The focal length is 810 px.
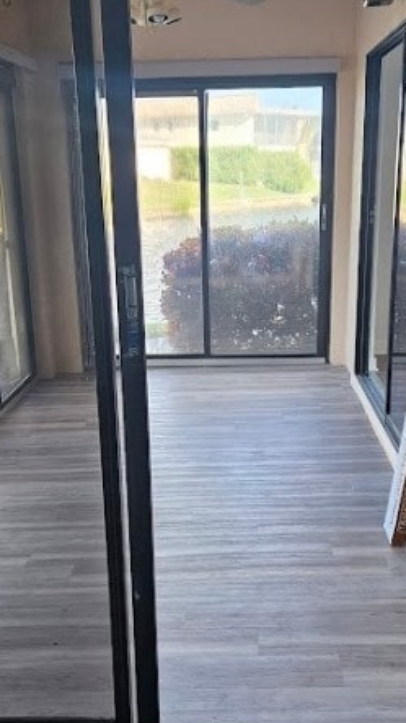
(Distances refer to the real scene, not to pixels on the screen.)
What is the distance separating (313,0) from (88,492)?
157 inches

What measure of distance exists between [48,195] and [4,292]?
2.72ft

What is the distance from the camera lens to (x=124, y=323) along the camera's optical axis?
187 centimetres

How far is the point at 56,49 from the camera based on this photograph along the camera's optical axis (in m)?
2.27

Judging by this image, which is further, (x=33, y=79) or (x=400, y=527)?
(x=33, y=79)

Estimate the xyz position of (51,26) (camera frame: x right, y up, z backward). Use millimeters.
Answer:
(-425, 937, -2391)

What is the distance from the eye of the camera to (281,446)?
14.6ft

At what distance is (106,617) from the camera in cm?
263

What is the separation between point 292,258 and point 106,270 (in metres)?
4.50

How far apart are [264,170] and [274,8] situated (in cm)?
106

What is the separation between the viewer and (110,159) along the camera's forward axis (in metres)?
1.79

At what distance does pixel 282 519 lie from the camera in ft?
11.5

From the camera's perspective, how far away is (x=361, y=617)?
2.72 metres

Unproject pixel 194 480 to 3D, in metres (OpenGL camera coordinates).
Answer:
(-0.04, -0.60, -4.01)

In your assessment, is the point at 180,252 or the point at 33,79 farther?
the point at 180,252

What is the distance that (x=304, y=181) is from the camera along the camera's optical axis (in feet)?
20.0

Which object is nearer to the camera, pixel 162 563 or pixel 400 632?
pixel 400 632

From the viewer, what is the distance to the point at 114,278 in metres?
1.85

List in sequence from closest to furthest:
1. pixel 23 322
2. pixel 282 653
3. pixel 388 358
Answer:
1. pixel 282 653
2. pixel 388 358
3. pixel 23 322

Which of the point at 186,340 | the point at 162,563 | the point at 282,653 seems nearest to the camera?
the point at 282,653

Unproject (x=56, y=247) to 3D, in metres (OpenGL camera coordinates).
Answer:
(-0.86, 0.67, -4.89)

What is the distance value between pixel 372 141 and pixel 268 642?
11.9 feet

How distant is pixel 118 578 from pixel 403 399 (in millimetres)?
2500
